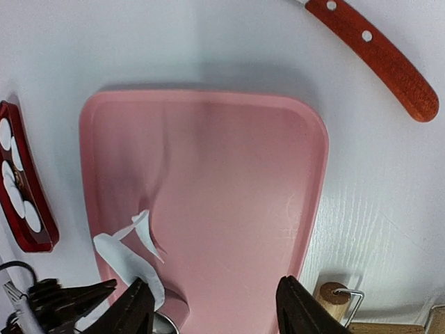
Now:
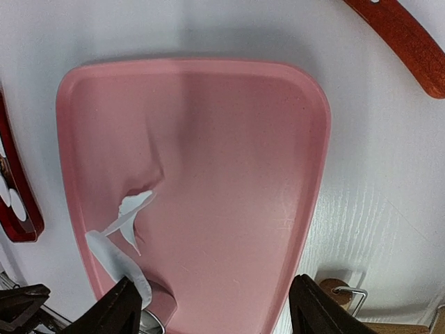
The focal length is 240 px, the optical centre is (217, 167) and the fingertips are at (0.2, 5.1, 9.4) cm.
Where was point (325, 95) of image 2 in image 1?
[323, 124]
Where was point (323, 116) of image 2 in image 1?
[322, 142]
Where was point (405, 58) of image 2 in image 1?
[393, 88]
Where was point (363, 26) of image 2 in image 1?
[357, 61]
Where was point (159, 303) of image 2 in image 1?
[173, 308]
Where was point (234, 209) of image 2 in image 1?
[244, 221]
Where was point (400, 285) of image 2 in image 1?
[395, 288]
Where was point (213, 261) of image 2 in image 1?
[224, 268]
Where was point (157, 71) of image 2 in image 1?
[173, 99]
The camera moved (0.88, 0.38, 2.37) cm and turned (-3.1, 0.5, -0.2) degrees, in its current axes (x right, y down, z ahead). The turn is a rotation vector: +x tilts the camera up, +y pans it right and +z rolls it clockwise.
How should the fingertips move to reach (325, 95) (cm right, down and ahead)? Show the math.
Same point in image 1: (323, 124)
Lens distortion: too large to triangulate
Depth ≈ 12.0 cm
Right of the camera ≈ 6.0 cm
Down from the camera ≈ -4.0 cm
Offset = (right, down, depth) − fingertips = (6.0, -4.0, 12.0) − (0.2, 5.1, 9.4) = (5.8, -9.1, 2.6) cm
Between the fingers? no
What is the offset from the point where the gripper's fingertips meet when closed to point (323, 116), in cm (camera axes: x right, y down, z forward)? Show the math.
Same point in image 1: (322, 142)
Lens distortion: too large to triangulate
Depth ≈ 12.7 cm
Right of the camera ≈ 6.1 cm
Down from the camera ≈ -2.9 cm
Offset = (right, down, depth) − fingertips = (6.1, -2.9, 12.7) − (0.2, 5.1, 9.4) = (5.9, -8.0, 3.3) cm
Between the fingers? no
